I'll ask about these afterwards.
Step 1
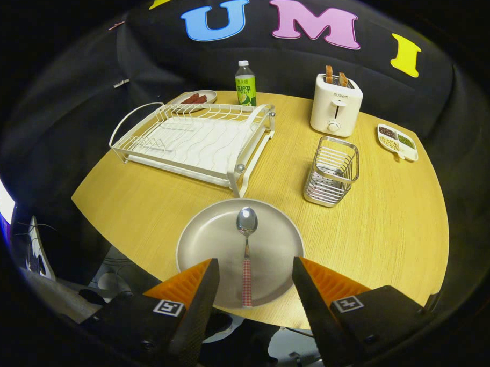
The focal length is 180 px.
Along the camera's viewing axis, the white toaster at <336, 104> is 33 cm out.
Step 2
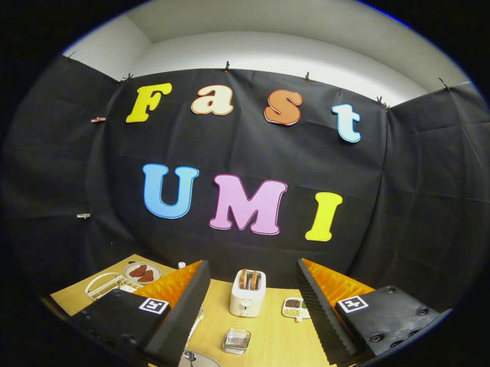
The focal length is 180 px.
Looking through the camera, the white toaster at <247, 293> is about 49 cm away.
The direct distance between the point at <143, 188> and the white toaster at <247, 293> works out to 81 cm.
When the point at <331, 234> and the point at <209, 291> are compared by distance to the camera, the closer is the point at <209, 291>.
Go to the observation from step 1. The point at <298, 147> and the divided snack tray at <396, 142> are 34 cm apart.
